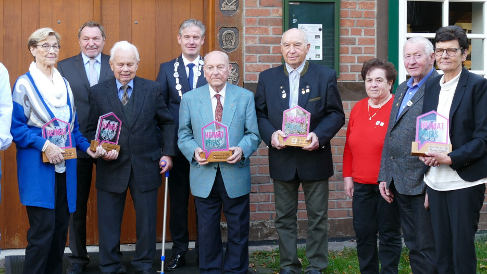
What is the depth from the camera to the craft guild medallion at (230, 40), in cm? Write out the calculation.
Edge pixels: (228, 27), (228, 52)
True size across the line of sight ~ 26.8 cm
Apparent size = 52 - 27 = 25 px
Focal length ~ 650 px
Depth = focal length * true size / apparent size = 650 * 26.8 / 25 = 696.8 cm
